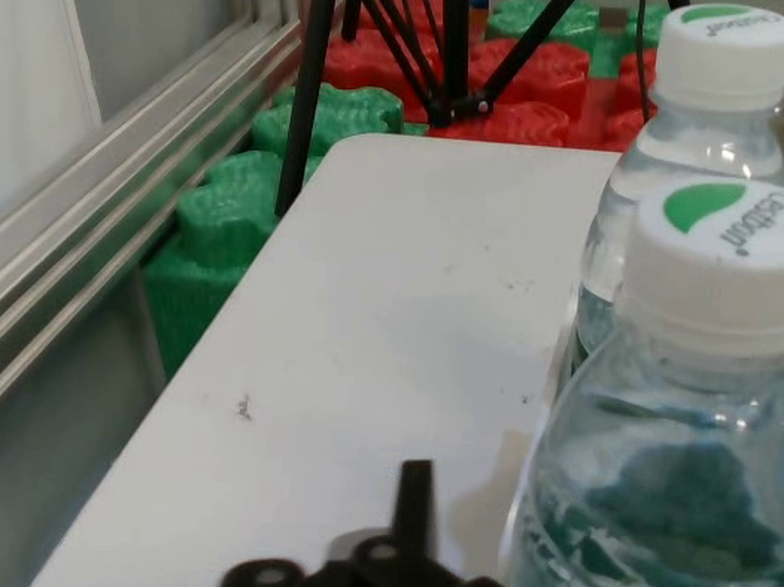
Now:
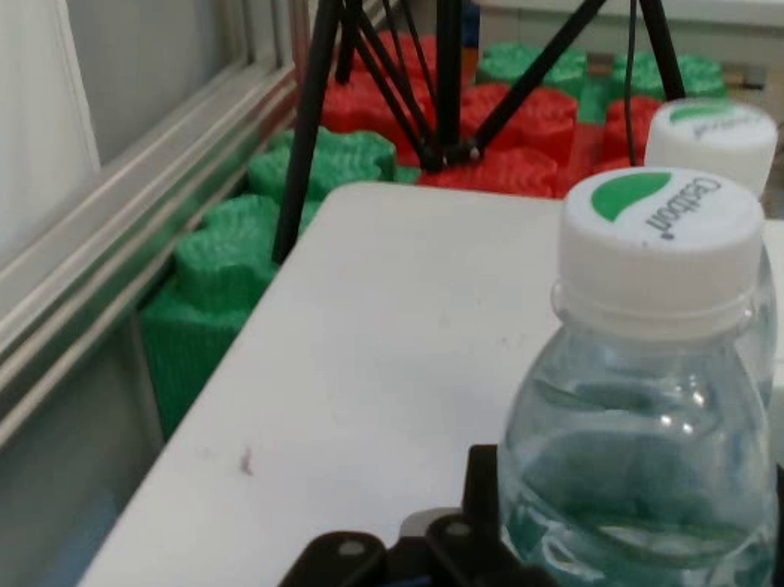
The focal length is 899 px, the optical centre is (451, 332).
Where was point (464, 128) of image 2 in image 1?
[472, 82]
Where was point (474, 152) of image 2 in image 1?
[483, 105]
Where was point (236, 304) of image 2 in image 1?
[239, 259]
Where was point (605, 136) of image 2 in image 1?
[618, 89]
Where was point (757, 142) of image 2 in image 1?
[776, 41]
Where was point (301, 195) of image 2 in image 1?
[304, 150]
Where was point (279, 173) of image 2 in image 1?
[283, 129]
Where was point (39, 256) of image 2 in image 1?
[38, 210]
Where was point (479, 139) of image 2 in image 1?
[487, 92]
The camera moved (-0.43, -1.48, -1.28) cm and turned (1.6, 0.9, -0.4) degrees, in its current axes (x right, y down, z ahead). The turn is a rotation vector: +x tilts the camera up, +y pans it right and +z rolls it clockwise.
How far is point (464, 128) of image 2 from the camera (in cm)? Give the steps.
Same point in image 1: (472, 82)
Lens distortion: small
Without the rotation = (472, 82) rotated by (-1.6, -0.9, 0.4) degrees = (459, 109)
Parallax in y = 109 - 128 = -19 px
Pixels from centre = 109 - 332 = -223 px
Depth = (focal length · move down - pixels from centre · move ahead) / parallax = (899 · (-1.48) - (-223) · (-1.28)) / (-19) = (-1330.52 - 285.44) / (-19) = -1615.96 / (-19) = 85.1 cm
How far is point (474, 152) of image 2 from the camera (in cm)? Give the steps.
Same point in image 1: (483, 105)
Lens distortion: small
Without the rotation = (483, 105) rotated by (-1.6, -0.9, 0.4) degrees = (470, 132)
Parallax in y = 132 - 152 = -20 px
Pixels from centre = 132 - 332 = -200 px
Depth = (focal length · move down - pixels from centre · move ahead) / parallax = (899 · (-1.48) - (-200) · (-1.28)) / (-20) = (-1330.52 - 256) / (-20) = -1586.52 / (-20) = 79.3 cm
